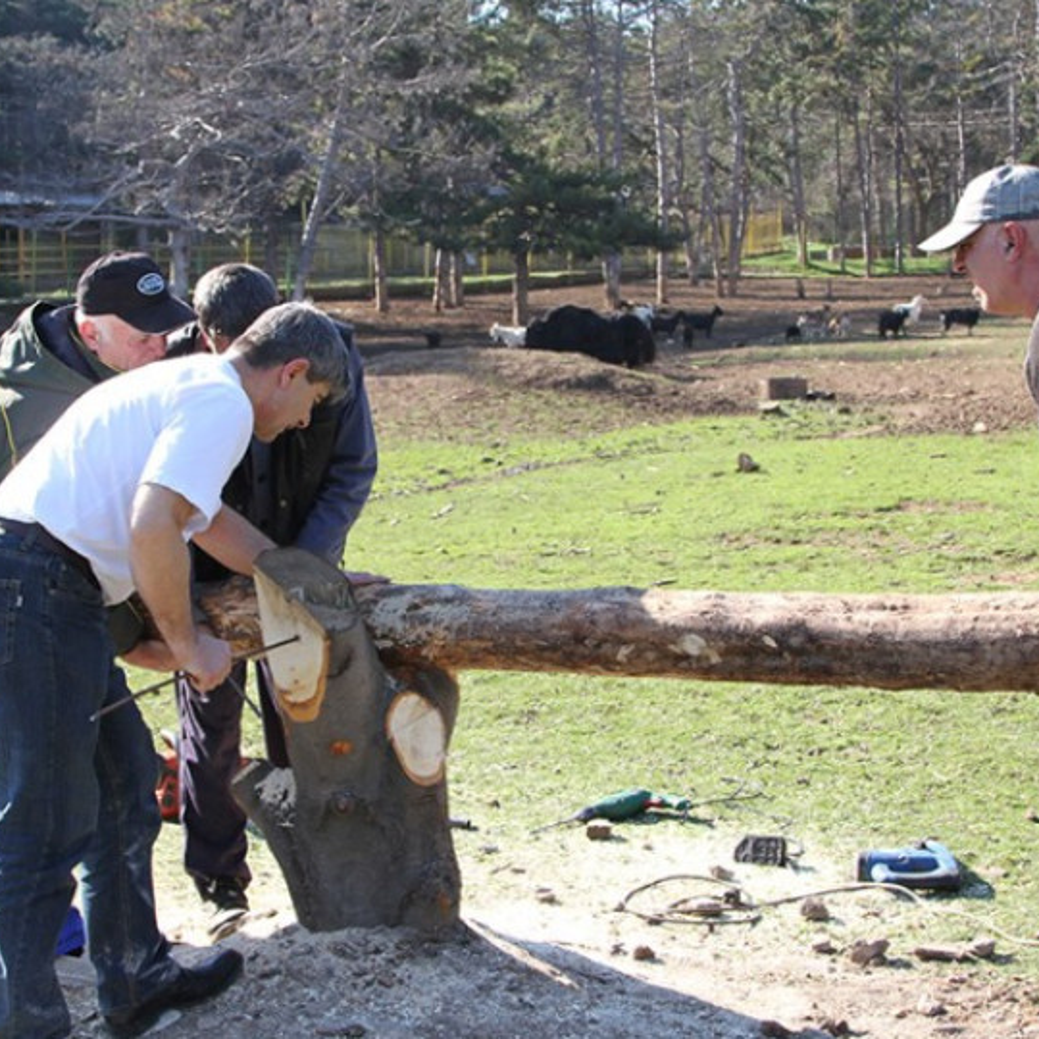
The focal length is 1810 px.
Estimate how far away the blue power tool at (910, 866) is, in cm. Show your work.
Edges: (856, 866), (962, 866)
True size across the line of sight ≈ 32.9 cm
Apparent size = 962 − 856 = 106 px
Distance from the camera = focal length × true size / apparent size = 1810 × 32.9 / 106 = 561.8 cm
